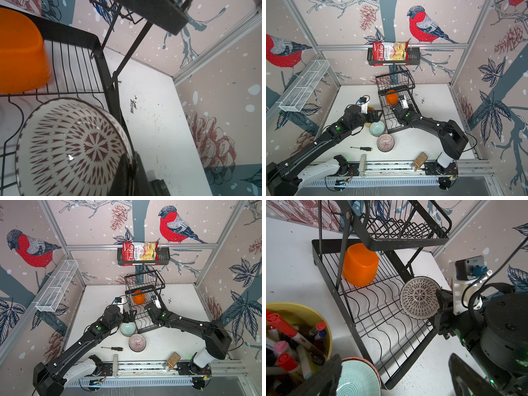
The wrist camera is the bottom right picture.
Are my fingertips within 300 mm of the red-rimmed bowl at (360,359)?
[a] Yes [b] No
[a] Yes
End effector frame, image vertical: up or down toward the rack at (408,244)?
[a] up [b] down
[a] up
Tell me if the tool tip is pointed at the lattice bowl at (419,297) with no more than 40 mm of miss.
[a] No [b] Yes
[a] No
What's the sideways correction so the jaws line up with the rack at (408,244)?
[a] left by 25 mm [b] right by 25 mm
[b] right by 25 mm
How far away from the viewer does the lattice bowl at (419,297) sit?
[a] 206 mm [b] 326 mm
[b] 326 mm
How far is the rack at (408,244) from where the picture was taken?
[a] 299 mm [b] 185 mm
[b] 185 mm
